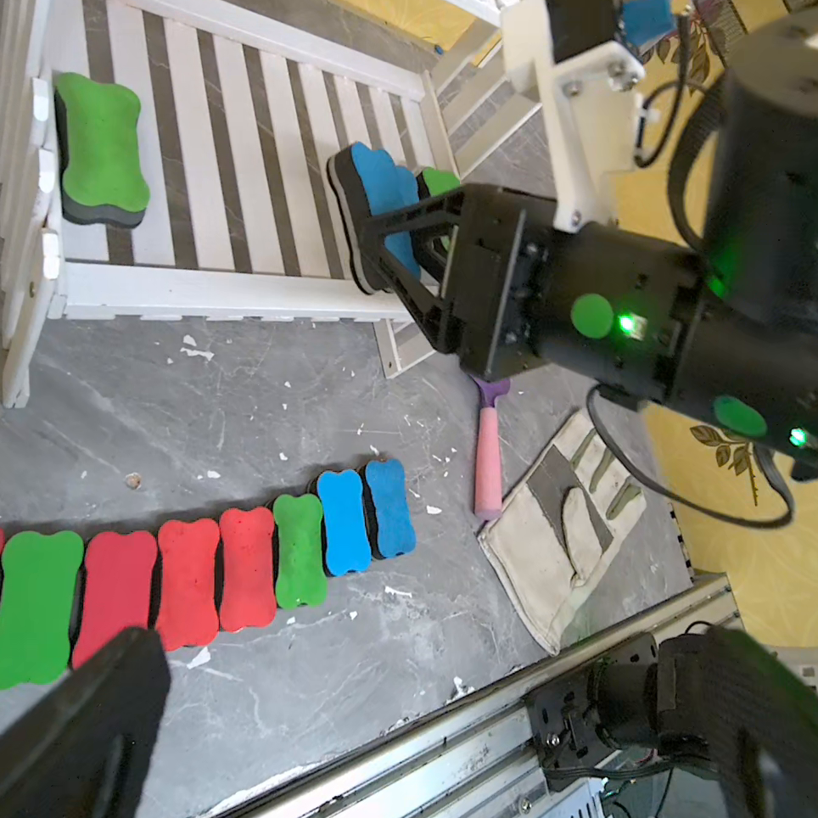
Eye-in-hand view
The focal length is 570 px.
If the hand keeps moving straight where it points, how far until the fingertips are level with the green eraser at 105,189? Measure in centimetres. -> 21
Is moving up or moving down in the wrist cam view what aims the gripper at the green eraser at 105,189? -> up
Can you confirm the green eraser at 105,189 lies to the right of the end effector? Write 1 for yes and 0 for no. -> 0
